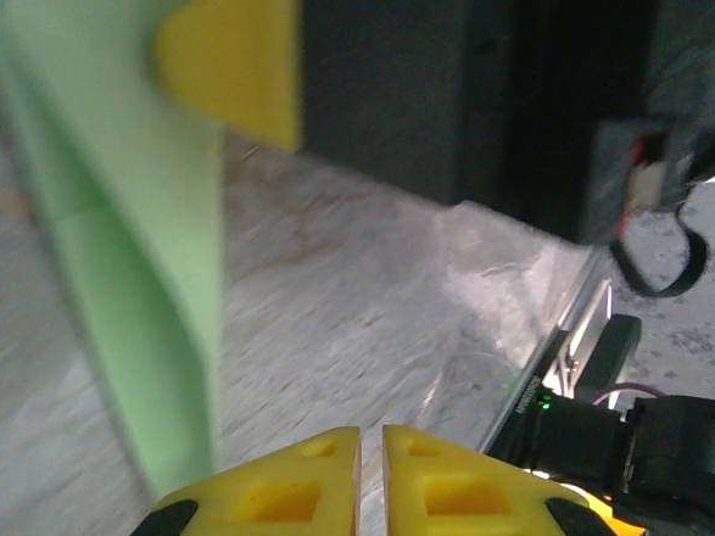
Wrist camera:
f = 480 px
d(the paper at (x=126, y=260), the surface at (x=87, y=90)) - 3.7 centimetres
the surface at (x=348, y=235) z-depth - 17.6 centimetres
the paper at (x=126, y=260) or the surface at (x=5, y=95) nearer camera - the surface at (x=5, y=95)
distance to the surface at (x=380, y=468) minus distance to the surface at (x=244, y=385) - 7.0 centimetres
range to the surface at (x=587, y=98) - 8.7 centimetres
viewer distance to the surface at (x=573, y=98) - 9.0 centimetres
